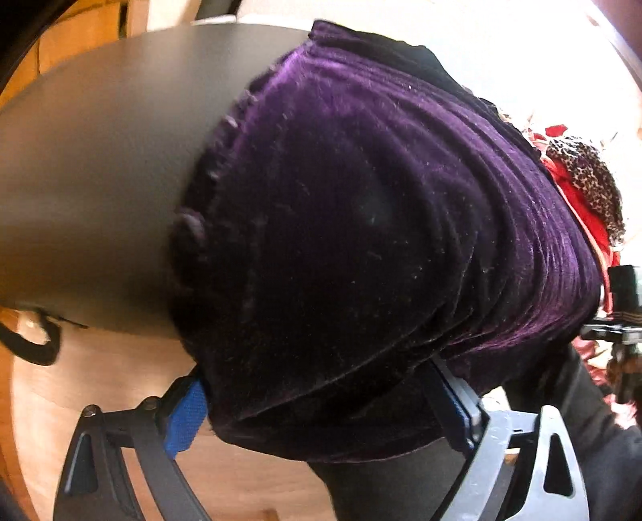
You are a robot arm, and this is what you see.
Where in the image can you see a purple velvet garment? Answer: x=381, y=225
Guess how far pixel x=409, y=358 is from the lens. Use millimetres. Just the number. Answer: 87
Depth reading at pixel x=493, y=273, in millimetres? Just the number. Answer: 80
